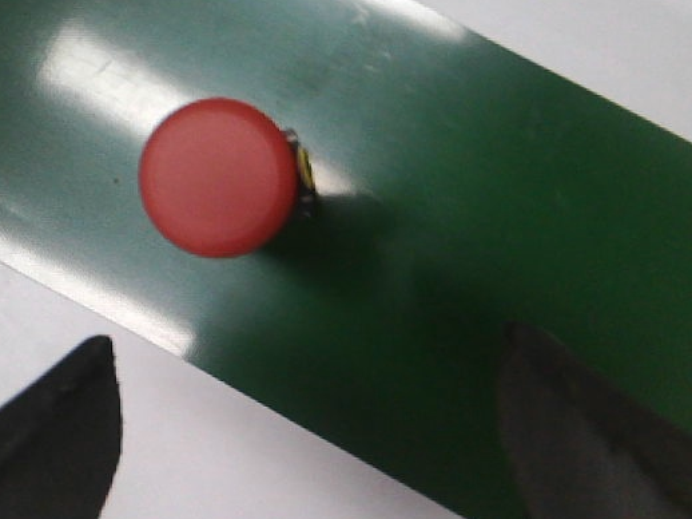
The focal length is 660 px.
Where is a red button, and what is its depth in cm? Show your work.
Location: (218, 169)
Edge pixels: (162, 123), (274, 234)
Apparent span = √((274 − 162)² + (234 − 123)²) = 158 px
Actual span ≈ 3.2 cm
Distance from the camera = focal length × actual span / apparent span = 660 × 3.2 / 158 = 13.4 cm
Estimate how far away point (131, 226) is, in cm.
23.1
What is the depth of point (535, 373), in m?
0.10
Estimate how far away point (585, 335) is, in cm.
22.5
